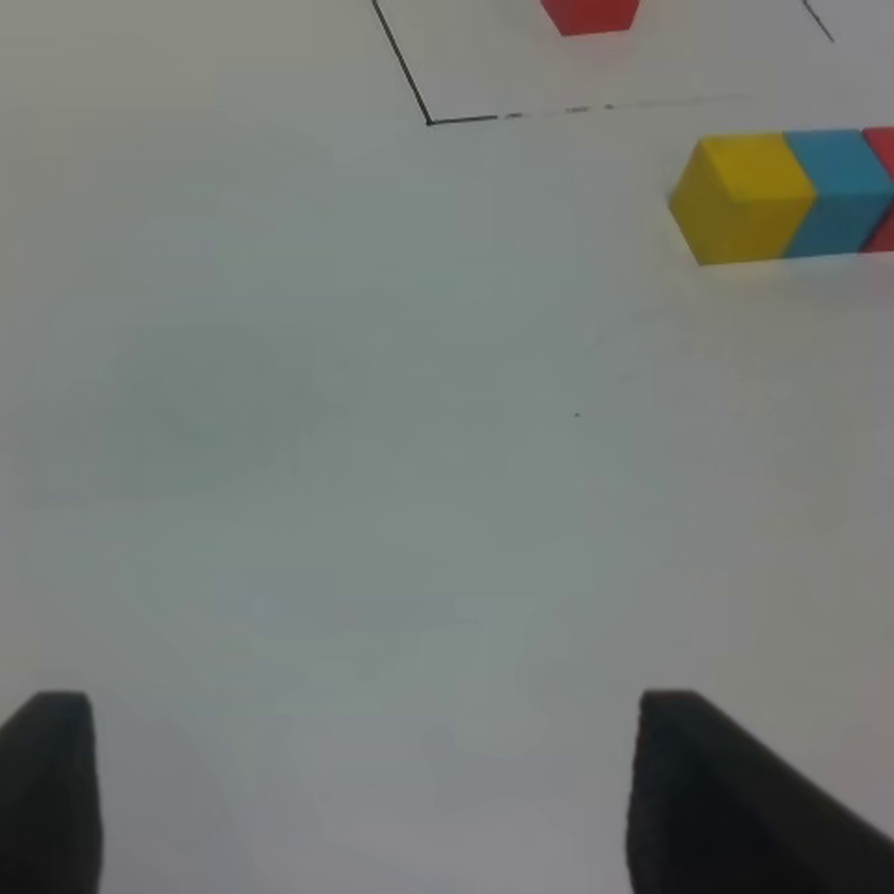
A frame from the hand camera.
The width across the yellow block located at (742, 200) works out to 6.0 centimetres.
